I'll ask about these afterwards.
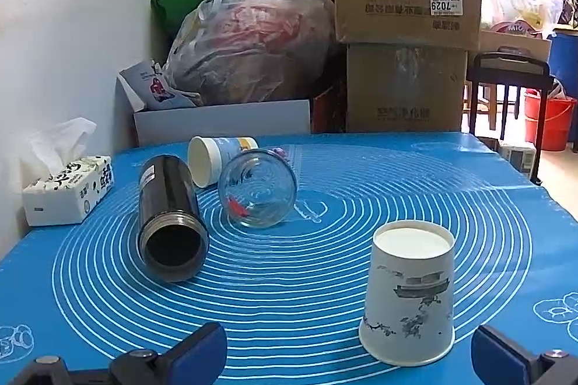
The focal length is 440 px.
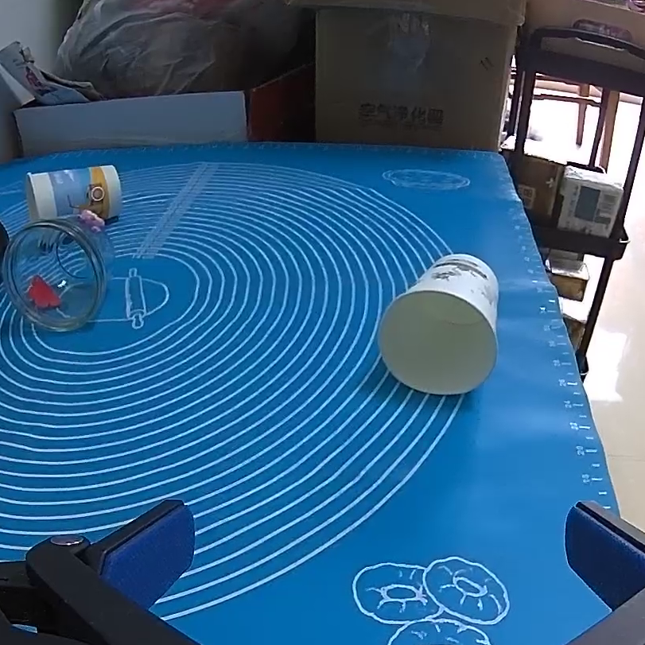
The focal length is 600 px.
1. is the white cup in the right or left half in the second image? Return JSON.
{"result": "right"}
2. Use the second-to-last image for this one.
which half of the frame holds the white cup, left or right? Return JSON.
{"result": "right"}
